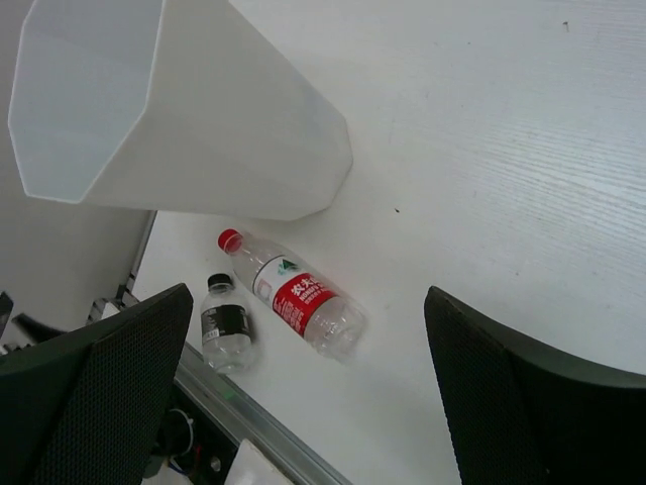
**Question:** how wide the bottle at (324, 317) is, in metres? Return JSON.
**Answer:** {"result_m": 0.06}

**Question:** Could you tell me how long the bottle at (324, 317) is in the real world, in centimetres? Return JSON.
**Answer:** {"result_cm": 23}

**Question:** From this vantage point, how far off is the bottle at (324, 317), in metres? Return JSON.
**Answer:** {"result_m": 0.42}

